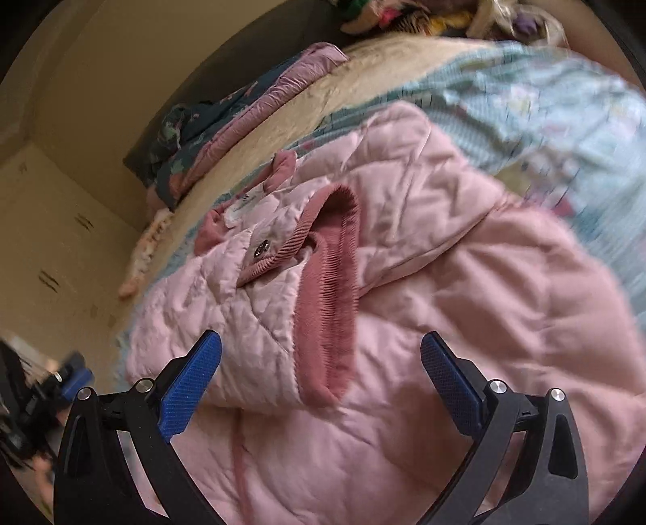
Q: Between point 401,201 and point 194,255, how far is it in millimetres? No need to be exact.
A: ~366 mm.
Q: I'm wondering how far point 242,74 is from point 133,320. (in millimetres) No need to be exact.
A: ~1677 mm.
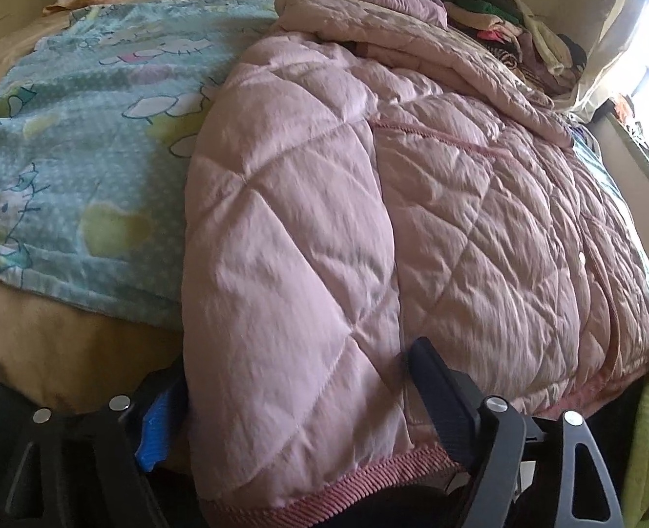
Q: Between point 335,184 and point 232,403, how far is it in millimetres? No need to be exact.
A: ~86 mm.
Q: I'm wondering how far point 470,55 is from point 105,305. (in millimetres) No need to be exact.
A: ~440 mm.
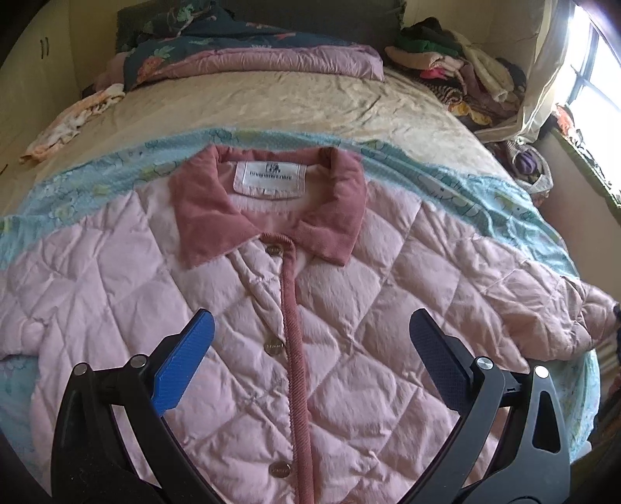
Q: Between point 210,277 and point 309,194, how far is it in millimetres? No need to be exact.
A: ~154 mm.
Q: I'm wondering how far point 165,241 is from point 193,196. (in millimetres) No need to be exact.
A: ~60 mm.
